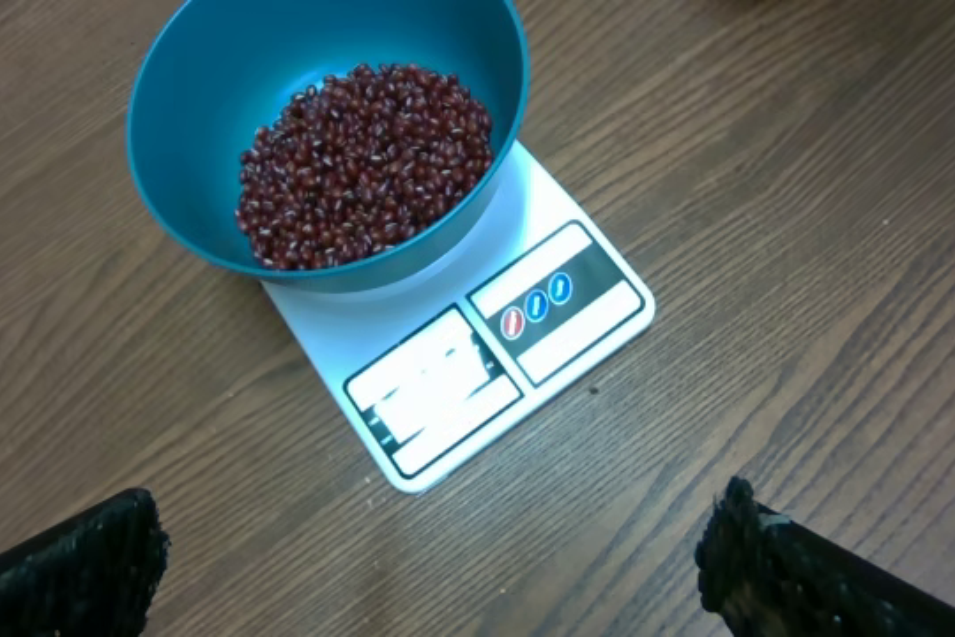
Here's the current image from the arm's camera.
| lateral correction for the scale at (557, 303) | Right. |
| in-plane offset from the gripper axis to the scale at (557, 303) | 5.5 cm right / 4.1 cm down. |
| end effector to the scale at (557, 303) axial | 18.0 cm. |
